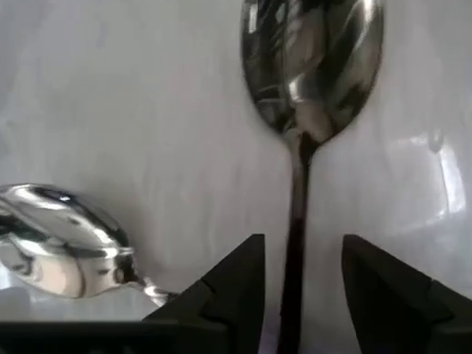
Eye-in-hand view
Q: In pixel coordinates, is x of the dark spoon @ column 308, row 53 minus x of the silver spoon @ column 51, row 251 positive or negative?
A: positive
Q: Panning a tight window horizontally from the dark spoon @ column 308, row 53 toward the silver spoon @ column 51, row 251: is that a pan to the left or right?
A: left
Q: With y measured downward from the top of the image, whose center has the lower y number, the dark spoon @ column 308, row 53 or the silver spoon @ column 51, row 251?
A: the dark spoon
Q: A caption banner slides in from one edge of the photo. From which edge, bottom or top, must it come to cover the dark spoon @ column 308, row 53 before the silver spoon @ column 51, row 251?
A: top
